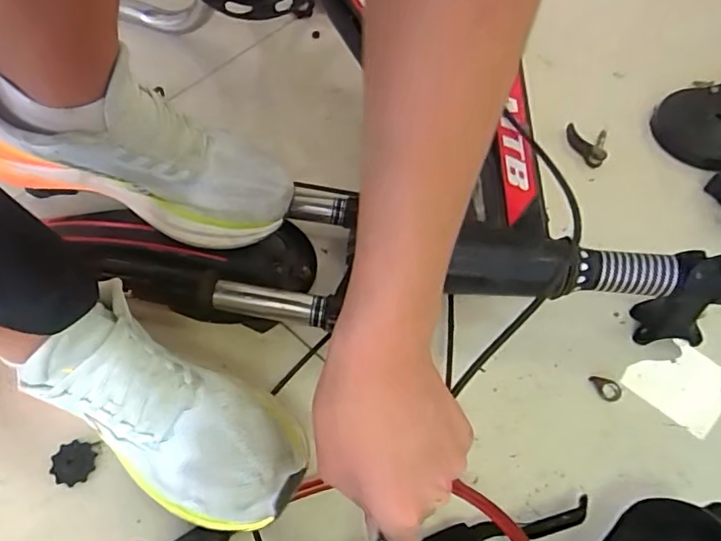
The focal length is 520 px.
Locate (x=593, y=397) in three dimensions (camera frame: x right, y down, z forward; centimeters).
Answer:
(19.3, 11.1, 46.8)

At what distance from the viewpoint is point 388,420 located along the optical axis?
25.1 centimetres

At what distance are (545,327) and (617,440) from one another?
10.7cm

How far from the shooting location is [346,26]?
521mm

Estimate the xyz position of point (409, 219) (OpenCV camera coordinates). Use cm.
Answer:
(1.8, -1.9, 22.1)

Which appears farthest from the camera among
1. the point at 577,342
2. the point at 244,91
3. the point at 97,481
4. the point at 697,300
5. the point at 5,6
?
the point at 244,91

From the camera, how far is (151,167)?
0.379 metres

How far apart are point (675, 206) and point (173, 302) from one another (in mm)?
518

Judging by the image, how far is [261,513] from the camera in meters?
0.298

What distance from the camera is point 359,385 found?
246 millimetres

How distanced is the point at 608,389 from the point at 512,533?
0.180 metres

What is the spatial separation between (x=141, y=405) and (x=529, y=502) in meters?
0.301

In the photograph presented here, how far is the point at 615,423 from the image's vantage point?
1.506 feet

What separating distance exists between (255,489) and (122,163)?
9.70 inches

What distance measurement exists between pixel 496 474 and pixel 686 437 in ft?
0.526

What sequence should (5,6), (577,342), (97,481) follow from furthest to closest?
(577,342) → (97,481) → (5,6)

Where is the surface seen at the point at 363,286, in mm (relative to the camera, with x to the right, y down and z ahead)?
(0, 8, 236)

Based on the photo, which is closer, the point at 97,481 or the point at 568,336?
the point at 97,481

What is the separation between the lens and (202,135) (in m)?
0.413

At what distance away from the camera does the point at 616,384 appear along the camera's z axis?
1.528 feet

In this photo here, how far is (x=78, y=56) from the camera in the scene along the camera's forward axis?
30.8 cm

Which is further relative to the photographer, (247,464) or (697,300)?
(697,300)

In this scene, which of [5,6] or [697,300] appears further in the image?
[697,300]
